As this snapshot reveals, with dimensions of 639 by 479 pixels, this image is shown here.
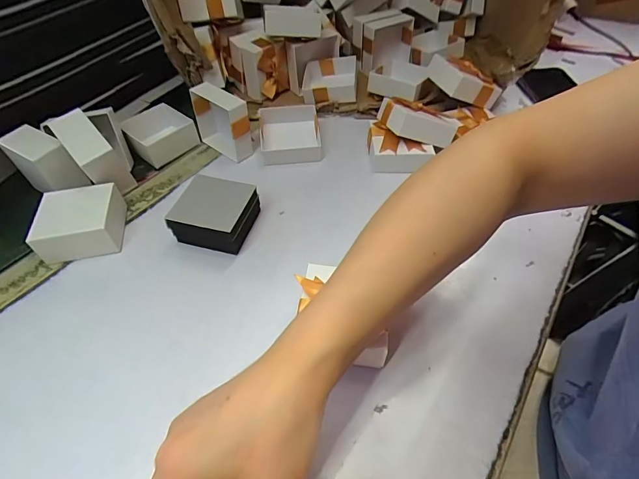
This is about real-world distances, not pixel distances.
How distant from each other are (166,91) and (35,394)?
378 millimetres

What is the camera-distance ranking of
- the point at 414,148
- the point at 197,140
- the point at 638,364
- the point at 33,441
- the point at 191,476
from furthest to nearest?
the point at 197,140, the point at 414,148, the point at 33,441, the point at 638,364, the point at 191,476

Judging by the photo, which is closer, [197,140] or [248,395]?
[248,395]

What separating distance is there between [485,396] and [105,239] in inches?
13.80

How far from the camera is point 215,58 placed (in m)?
0.469

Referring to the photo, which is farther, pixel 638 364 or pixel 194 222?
pixel 194 222

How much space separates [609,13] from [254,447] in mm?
964

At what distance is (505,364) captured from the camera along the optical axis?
29.7 centimetres

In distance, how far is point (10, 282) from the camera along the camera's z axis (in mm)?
341

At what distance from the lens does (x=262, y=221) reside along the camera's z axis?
0.394m

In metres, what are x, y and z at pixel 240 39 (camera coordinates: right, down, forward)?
(-0.100, -0.254, 0.476)

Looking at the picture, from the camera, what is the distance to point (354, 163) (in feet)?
1.509

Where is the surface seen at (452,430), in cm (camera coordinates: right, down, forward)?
(9.4, 13.5, 26.4)

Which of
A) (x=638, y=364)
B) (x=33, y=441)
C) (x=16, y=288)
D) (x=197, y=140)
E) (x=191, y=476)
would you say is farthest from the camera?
(x=197, y=140)

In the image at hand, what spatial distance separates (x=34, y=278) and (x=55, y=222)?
2.21 inches

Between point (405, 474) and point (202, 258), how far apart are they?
24.6 cm

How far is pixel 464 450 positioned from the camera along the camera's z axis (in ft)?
0.843

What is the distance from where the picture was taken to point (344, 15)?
1.782ft

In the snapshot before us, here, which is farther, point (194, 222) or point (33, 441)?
point (194, 222)

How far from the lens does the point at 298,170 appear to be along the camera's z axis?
0.445m

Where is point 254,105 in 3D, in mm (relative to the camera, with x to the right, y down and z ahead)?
(-88, -180, 503)

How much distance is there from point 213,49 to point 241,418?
44.3 cm

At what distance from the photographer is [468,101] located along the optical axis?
19.18 inches
